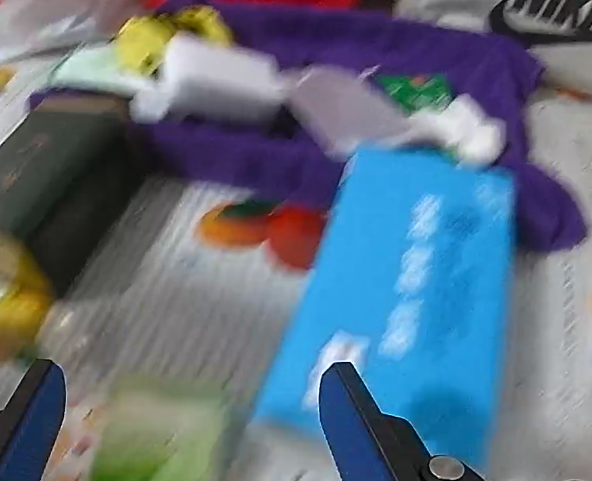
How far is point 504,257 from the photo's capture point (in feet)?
0.67

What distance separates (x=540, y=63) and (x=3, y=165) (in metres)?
0.41

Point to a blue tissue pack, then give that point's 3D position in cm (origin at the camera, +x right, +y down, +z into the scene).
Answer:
(405,292), at (4.4, 2.0, 19.0)

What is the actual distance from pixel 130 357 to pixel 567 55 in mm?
409

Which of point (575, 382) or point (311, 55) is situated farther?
point (311, 55)

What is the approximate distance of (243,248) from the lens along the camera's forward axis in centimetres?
28.6

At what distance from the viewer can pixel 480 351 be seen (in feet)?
0.57

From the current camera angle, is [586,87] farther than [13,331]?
Yes

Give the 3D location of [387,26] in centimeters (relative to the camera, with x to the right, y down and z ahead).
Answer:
(8.8, -18.7, 40.2)

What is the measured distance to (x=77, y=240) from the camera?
26.4cm

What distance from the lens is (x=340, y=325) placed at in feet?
0.60

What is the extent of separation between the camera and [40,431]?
87 millimetres

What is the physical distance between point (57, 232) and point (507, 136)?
28.7 cm

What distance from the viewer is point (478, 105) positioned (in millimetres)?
344

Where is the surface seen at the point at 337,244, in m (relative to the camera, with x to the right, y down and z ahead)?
(0.018, 0.002, 0.212)

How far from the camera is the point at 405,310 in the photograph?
0.18 meters

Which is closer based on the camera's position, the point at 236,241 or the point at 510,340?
the point at 510,340

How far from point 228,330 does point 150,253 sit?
0.07 metres
